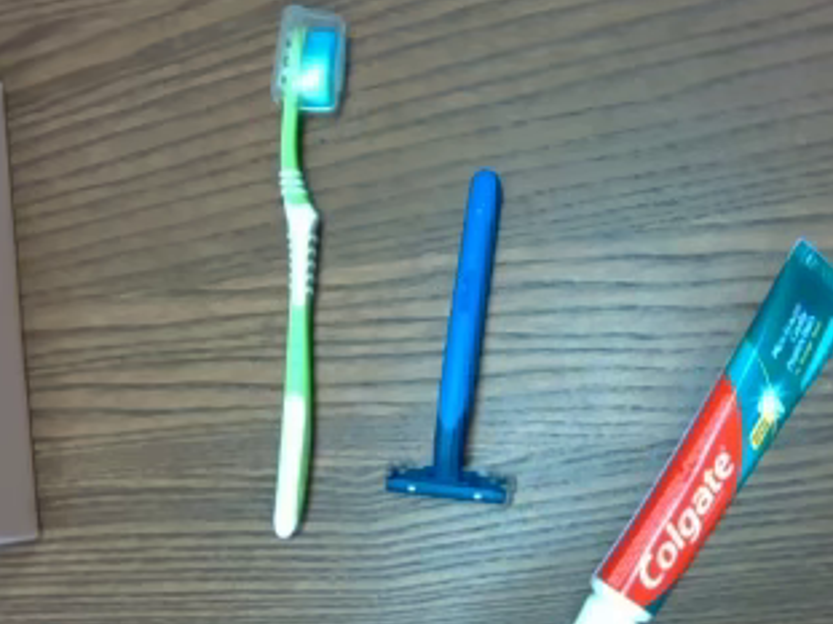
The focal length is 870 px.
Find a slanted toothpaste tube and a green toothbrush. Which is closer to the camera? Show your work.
Slanted toothpaste tube: pixel (812, 306), depth: about 27.3 cm
Green toothbrush: pixel (312, 28), depth: about 31.7 cm
Depths: 27.3 < 31.7
Closer: slanted toothpaste tube
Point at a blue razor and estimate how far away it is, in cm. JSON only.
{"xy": [443, 480], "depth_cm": 29.0}
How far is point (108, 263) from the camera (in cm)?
33.2
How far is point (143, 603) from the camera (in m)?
0.312
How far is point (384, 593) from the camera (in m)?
0.297
